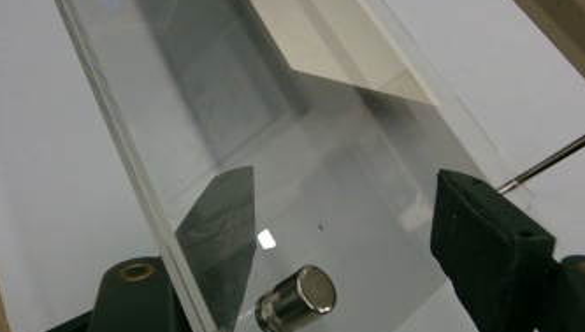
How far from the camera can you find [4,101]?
14.3cm

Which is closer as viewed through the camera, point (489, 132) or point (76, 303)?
point (76, 303)

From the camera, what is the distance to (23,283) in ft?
0.39

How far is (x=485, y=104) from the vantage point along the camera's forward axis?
275mm

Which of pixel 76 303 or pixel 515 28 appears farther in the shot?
pixel 515 28

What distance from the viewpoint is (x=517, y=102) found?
0.30m

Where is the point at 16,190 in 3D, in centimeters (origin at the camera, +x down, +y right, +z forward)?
(0.8, -9.1, 12.9)

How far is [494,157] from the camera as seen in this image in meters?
0.24

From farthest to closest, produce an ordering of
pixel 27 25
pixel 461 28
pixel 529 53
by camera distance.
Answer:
pixel 529 53
pixel 461 28
pixel 27 25

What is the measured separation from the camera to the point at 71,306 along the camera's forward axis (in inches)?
4.61

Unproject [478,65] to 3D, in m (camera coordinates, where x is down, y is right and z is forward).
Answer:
(-0.081, 0.151, 0.304)

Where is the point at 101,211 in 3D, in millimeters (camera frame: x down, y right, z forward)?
(16, -66, 134)

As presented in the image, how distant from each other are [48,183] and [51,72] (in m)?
0.05

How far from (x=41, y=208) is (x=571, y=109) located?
0.40m

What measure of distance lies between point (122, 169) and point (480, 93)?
25.2 centimetres

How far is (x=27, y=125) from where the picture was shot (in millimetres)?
141

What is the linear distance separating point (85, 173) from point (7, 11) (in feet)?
0.27

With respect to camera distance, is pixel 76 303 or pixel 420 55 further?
pixel 420 55

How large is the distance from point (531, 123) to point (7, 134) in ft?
1.06

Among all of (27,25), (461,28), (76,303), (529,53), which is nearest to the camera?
(76,303)

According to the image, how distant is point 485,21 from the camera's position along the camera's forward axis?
35.8 centimetres

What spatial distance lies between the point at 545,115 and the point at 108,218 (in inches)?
12.90

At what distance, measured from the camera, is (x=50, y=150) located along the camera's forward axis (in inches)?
5.48
